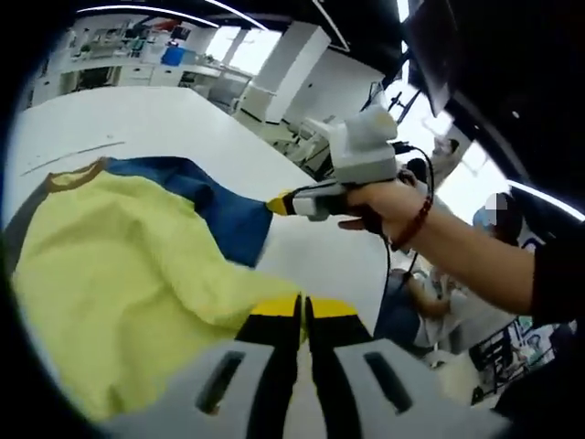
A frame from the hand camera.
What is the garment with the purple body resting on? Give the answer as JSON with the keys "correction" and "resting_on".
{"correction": "The body of the garment is yellow-green, not purple.", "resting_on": "a white table"}
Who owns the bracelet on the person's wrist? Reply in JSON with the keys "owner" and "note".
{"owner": null, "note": "The photo doesn't show who owns the bracelet."}
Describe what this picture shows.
A fisheye view of a lab-like room shows a shirt spread out on a table, a hand holding a gripper device near one of its sleeves, another gripper's jaws in the foreground, and people in the background.
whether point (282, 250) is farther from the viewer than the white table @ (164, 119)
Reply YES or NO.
NO.
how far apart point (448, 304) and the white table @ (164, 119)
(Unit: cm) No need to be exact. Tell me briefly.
Somewhere around 114 cm.
